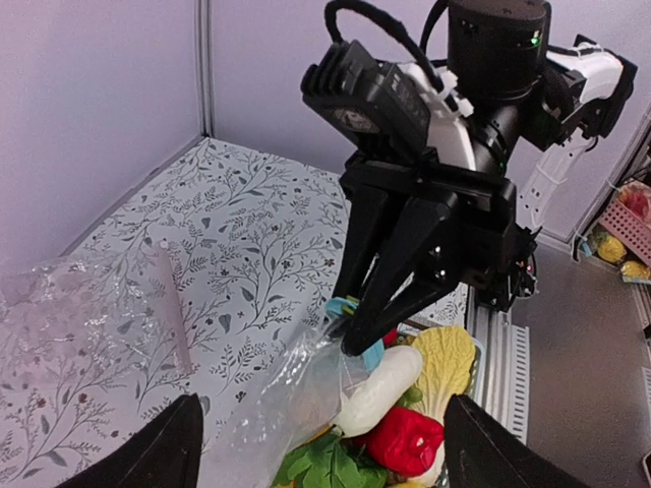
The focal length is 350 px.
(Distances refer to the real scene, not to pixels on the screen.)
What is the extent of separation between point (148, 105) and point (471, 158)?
72.7 centimetres

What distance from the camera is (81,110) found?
0.497m

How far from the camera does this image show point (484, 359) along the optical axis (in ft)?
1.621

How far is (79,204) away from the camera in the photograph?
56.5 cm

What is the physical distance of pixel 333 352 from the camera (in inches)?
6.27

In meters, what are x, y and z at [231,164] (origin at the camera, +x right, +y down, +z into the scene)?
(-0.212, -0.177, 0.784)

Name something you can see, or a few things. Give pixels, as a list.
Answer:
- pink slatted crate [630,218]

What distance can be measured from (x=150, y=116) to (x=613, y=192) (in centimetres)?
107.5

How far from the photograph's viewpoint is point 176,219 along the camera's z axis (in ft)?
2.090

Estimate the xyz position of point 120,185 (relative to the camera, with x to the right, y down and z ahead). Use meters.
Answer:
(-0.440, -0.118, 0.665)

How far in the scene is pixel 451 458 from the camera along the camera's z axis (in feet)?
0.275

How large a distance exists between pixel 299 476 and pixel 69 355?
0.401 metres

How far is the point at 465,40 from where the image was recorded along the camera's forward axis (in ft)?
0.510

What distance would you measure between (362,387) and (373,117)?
251 mm

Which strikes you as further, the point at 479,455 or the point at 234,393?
the point at 234,393

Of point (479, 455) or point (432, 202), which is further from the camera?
point (432, 202)

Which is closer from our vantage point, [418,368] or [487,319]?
[418,368]

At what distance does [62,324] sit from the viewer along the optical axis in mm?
439
